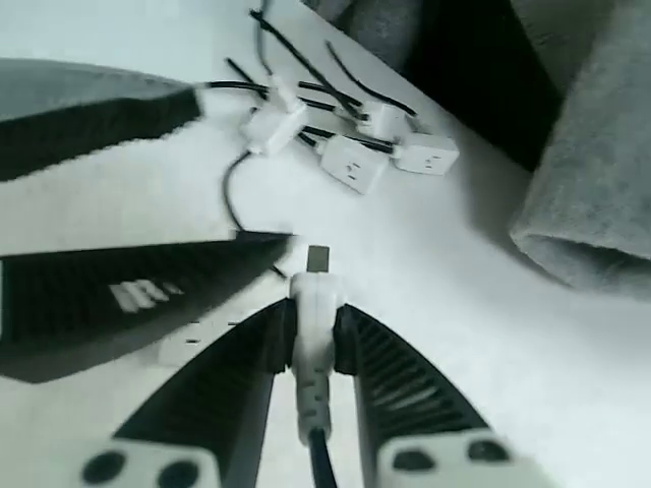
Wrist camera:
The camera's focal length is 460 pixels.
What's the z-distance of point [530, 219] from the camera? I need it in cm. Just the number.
32.0
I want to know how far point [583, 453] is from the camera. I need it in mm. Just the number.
304
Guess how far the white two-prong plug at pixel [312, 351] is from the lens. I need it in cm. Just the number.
12.8
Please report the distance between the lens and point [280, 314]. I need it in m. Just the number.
0.126
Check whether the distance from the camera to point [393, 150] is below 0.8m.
Yes
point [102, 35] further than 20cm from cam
Yes
